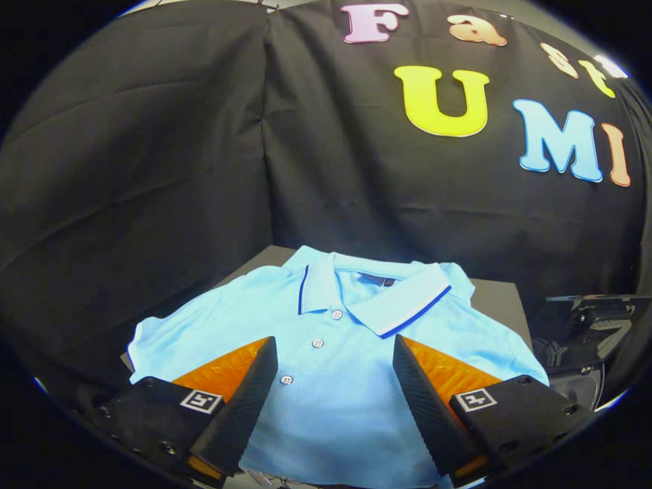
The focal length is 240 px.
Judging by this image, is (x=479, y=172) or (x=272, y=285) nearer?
(x=272, y=285)

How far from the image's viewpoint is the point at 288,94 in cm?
73.9

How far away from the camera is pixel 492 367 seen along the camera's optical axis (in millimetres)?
131

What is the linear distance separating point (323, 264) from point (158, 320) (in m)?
0.229

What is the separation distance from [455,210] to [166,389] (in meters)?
0.892

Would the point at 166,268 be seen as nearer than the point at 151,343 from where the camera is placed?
No

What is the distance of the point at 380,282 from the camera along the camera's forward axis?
0.271 metres

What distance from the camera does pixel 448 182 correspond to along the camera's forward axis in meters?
0.736

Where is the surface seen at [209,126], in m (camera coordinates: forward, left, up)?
(0.631, 0.384, 0.434)

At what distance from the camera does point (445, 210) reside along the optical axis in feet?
2.537

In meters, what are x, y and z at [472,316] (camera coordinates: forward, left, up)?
(0.190, -0.138, -0.079)

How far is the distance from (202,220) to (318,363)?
0.695m

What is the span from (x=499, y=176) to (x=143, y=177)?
3.666 feet

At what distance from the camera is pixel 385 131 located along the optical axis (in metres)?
0.744

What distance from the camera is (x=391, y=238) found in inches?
34.83

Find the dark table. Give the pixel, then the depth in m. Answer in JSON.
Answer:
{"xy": [501, 295], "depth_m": 0.240}

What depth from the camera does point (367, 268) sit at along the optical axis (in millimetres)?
298
